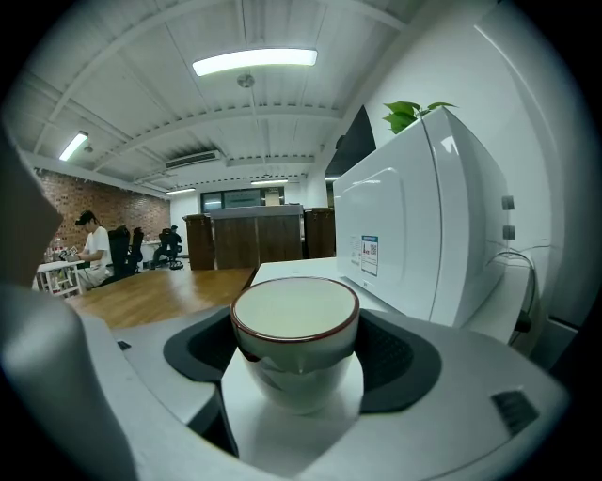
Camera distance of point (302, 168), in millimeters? ~4181 mm
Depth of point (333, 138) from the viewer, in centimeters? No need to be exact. ~237 cm
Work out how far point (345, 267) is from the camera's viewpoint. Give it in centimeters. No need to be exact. ~32 cm
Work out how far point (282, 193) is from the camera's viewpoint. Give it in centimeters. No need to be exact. ~460 cm
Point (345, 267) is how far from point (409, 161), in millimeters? ~245 mm
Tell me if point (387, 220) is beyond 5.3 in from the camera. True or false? True
